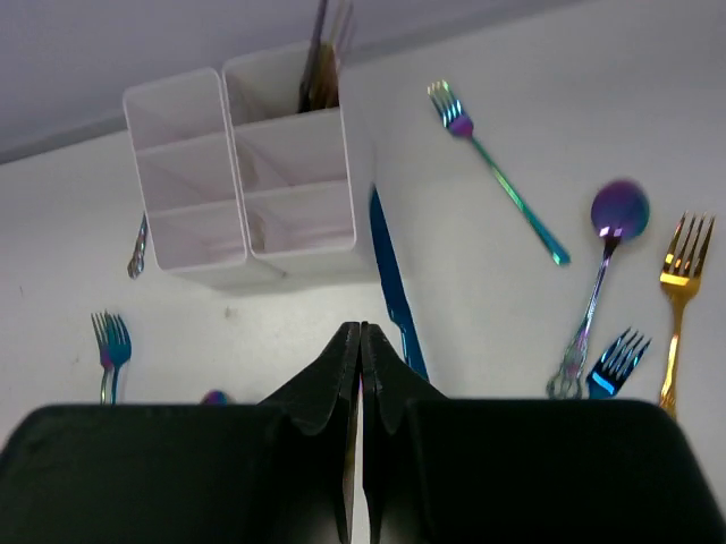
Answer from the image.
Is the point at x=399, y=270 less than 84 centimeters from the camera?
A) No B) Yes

B

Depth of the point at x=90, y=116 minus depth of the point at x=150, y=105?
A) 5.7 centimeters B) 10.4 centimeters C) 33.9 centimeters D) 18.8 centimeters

D

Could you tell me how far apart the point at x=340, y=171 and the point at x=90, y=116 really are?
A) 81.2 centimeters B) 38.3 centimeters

B

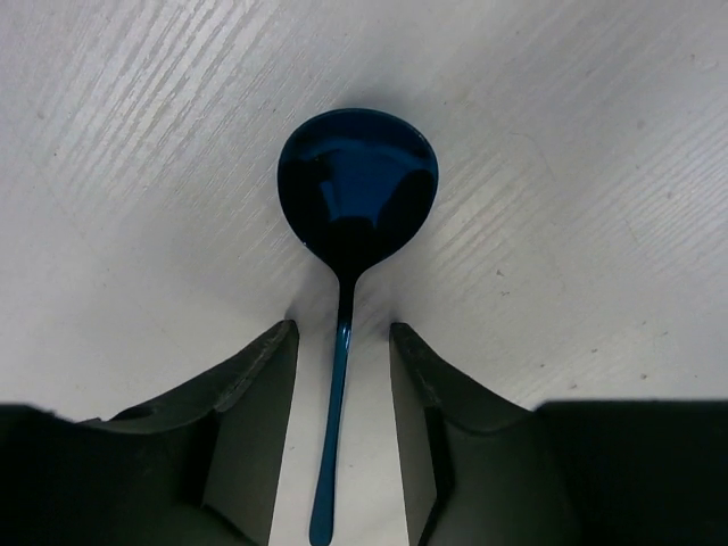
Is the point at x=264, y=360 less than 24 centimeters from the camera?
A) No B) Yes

B

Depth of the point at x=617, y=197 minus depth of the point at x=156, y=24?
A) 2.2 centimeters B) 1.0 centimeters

A

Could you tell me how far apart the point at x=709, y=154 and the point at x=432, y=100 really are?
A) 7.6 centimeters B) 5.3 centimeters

A

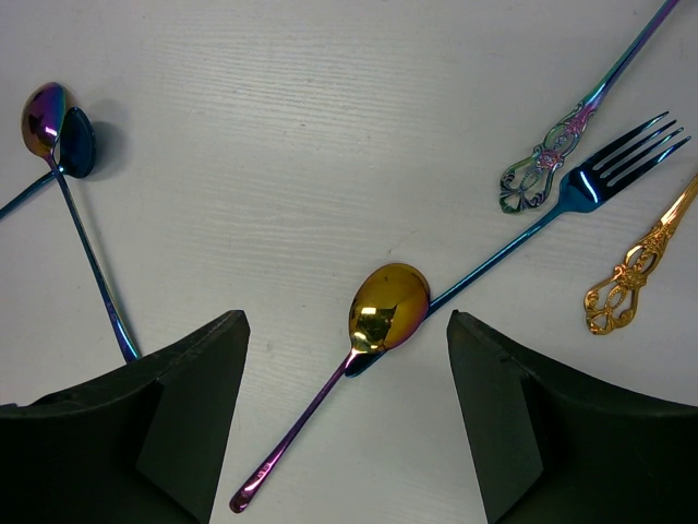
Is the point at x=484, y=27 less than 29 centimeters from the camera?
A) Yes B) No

A

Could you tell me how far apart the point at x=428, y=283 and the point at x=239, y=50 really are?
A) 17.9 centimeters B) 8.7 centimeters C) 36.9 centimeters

A

